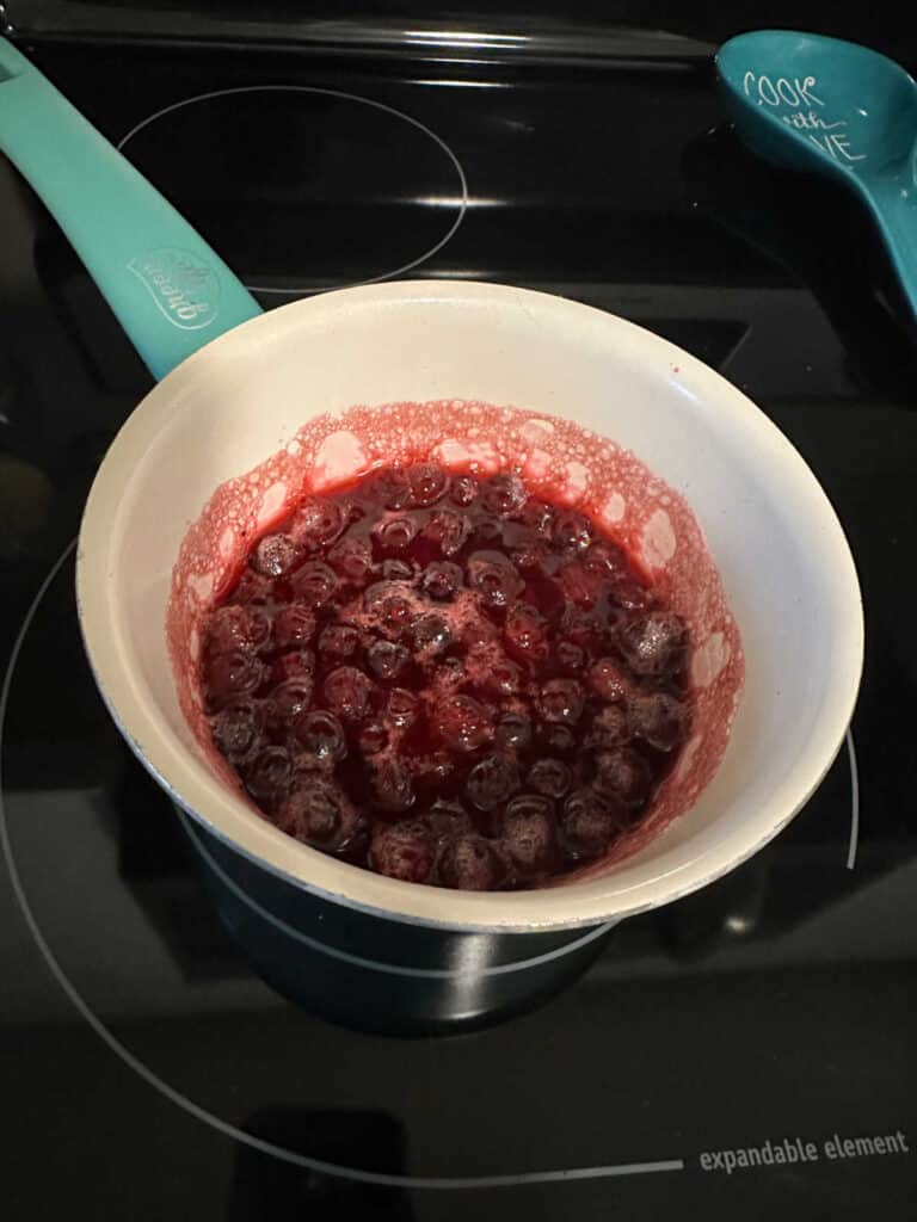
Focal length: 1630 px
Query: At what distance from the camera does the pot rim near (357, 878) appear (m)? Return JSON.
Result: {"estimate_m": 0.324}
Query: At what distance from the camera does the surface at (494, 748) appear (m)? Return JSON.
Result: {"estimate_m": 0.410}
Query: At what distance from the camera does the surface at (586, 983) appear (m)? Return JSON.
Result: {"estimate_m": 0.391}
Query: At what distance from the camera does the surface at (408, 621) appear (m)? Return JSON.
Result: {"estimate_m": 0.433}
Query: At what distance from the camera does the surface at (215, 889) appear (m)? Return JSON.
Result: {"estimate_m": 0.395}
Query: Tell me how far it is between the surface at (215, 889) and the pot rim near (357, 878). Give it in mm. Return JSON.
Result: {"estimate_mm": 83}
